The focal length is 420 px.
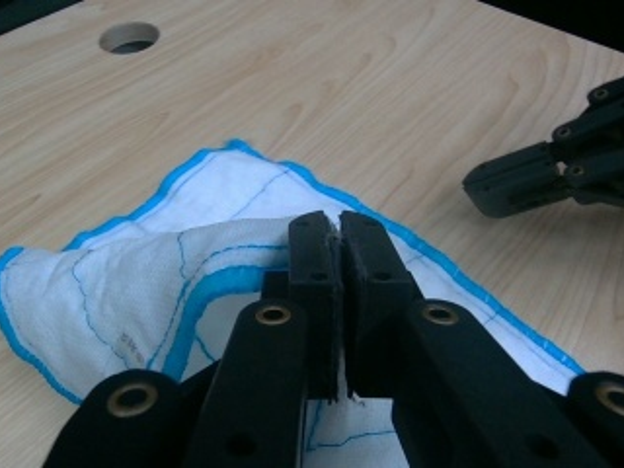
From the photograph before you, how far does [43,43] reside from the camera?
333 millimetres

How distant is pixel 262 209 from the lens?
0.234 metres

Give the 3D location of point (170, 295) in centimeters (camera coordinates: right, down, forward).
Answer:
(-4.6, 2.0, 13.4)

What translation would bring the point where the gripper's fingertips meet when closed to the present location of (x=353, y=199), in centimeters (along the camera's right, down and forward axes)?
(1.9, -2.6, 12.9)

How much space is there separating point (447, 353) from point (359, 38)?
0.337 metres

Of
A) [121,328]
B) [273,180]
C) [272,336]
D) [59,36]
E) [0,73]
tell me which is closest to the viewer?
[272,336]

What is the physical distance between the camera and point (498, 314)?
204mm

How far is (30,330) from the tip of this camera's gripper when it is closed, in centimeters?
13.0

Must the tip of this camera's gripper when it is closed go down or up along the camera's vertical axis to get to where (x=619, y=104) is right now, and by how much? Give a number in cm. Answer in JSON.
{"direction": "up", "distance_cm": 6.1}

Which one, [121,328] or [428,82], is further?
[428,82]

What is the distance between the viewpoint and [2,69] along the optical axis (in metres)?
0.312

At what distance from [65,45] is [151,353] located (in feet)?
1.018

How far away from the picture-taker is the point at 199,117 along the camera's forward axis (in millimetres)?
285

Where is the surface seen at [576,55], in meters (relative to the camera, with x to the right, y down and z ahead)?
(0.210, -0.142, 0.344)

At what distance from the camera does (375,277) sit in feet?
0.269

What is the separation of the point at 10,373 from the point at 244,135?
18.3 centimetres

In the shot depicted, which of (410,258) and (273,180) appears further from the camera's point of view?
(273,180)

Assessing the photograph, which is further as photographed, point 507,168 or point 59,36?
point 59,36

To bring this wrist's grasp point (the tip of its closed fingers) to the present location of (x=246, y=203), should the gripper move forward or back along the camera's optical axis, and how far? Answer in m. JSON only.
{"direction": "forward", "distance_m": 0.123}

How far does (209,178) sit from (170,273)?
0.113 metres

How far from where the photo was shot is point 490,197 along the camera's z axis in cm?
20.4

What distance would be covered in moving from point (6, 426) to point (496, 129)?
1.034 ft

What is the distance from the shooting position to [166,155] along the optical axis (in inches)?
10.36

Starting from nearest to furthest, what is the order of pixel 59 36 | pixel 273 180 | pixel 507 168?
pixel 507 168, pixel 273 180, pixel 59 36

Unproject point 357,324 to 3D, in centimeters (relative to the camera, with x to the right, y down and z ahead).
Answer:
(0.9, 1.7, 8.0)

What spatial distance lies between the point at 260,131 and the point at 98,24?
7.94 inches

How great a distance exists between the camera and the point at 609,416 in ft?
0.183
